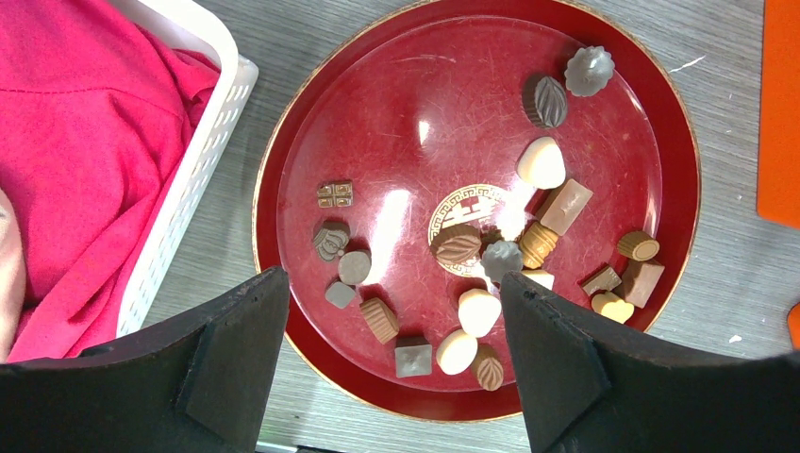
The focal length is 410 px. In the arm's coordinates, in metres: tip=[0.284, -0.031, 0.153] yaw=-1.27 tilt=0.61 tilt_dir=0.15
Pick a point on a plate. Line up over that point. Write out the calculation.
Plate: at (396, 113)
Where the gripper would land: (374, 201)
Gap right in the image ≈ 0.014 m
Gap up in the image ≈ 0.058 m
Image right, in the arm's axes = (cos(yaw), sin(yaw)) = (cos(-1.27), sin(-1.27)) = (0.296, -0.955)
Image up, in the arm's axes = (-sin(yaw), cos(yaw)) = (0.955, 0.296)
Move = gap right × image right + gap up × image up = 0.014 × (0.296, -0.955) + 0.058 × (0.955, 0.296) = (0.060, 0.004) m
Target = tip + move = (0.284, -0.031) + (0.060, 0.004) = (0.344, -0.027) m
Distance to move = √(0.060² + 0.004²) = 0.060 m
Lined up before the move (within 0.02 m)? 0.060 ≥ 0.02, so no
